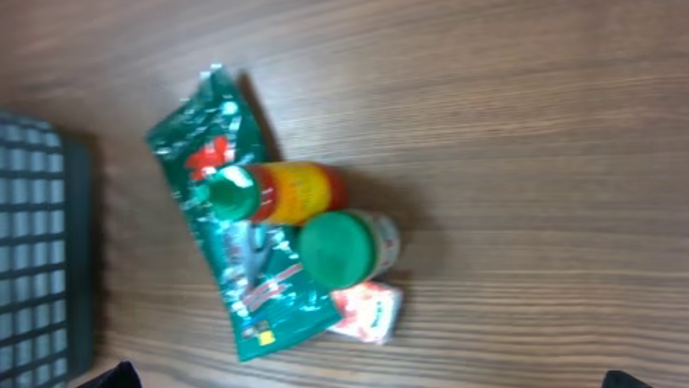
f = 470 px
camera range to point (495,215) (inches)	16.4
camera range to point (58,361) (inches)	22.5
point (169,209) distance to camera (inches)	22.5
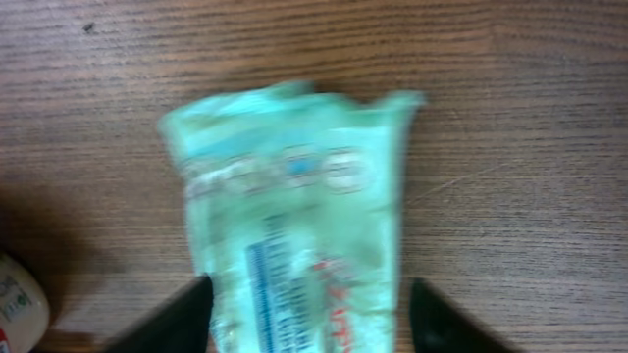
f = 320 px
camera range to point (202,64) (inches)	4.7
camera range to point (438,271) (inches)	5.6
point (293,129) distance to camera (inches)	3.9
